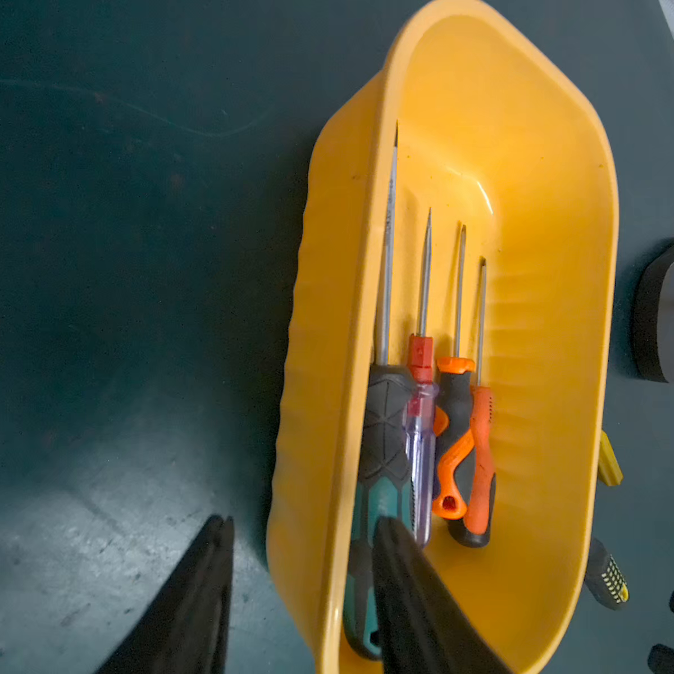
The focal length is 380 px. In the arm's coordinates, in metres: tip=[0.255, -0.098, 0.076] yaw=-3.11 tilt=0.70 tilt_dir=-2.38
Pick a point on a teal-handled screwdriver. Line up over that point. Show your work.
Teal-handled screwdriver: at (383, 483)
Where the gripper would land: (218, 459)
Gap right in the image ≈ 0.047 m
Gap up in the image ≈ -0.003 m
Image right, in the arm's axes = (cos(yaw), sin(yaw)) = (cos(-3.11), sin(-3.11)) = (-1.000, -0.032)
Image up, in the arm's axes = (-sin(yaw), cos(yaw)) = (0.032, -1.000)
Move = gap right * image right + gap up * image up = 0.047 * (-1.000, -0.032) + (-0.003) * (0.032, -1.000) = (-0.047, 0.001) m
Target = tip + move = (0.255, -0.098) + (-0.047, 0.001) = (0.208, -0.097) m
Distance to move = sqrt((-0.047)^2 + 0.001^2) = 0.047 m
Lined up before moving (within 0.02 m)? 0.047 >= 0.02, so no
